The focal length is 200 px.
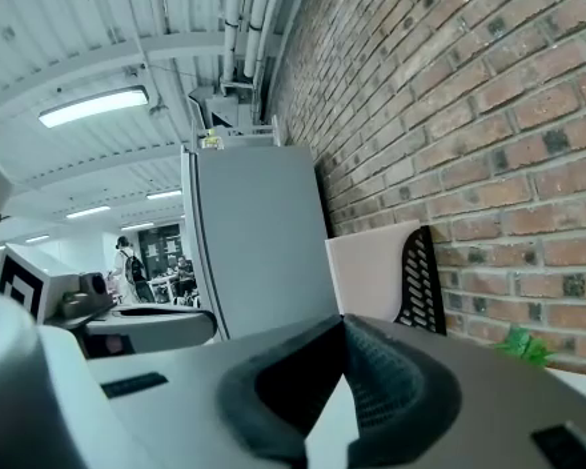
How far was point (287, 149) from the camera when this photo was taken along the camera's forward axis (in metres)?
0.845

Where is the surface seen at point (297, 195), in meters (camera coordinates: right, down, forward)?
(0.017, -0.165, 0.844)

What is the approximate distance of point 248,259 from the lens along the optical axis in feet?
2.567

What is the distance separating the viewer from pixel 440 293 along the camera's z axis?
1.300 ft

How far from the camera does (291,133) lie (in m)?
1.330

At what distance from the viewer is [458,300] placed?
353 mm

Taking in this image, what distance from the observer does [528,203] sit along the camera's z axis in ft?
0.596

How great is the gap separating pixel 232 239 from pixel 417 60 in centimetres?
80.3

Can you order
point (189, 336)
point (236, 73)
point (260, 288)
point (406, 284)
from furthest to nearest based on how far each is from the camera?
point (236, 73) > point (260, 288) > point (406, 284) > point (189, 336)

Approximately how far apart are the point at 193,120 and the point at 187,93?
1130 mm

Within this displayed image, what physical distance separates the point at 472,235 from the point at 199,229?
832 millimetres

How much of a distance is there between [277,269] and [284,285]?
6.9cm

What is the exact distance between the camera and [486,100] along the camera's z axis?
20.1 cm

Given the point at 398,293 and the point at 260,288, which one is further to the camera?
the point at 260,288

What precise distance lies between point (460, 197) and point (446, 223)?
0.068m

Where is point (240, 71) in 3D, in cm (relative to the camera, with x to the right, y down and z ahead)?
(-55.1, -144.1, 152.8)

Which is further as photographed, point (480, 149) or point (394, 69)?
point (394, 69)

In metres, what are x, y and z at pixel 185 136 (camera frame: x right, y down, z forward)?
(-1.636, -1.387, 2.737)

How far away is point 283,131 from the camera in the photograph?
150.7 centimetres

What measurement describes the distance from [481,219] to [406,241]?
0.537 ft

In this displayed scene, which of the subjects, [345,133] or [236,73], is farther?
[236,73]

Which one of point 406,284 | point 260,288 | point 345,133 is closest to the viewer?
point 406,284

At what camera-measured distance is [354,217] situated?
2.437 feet
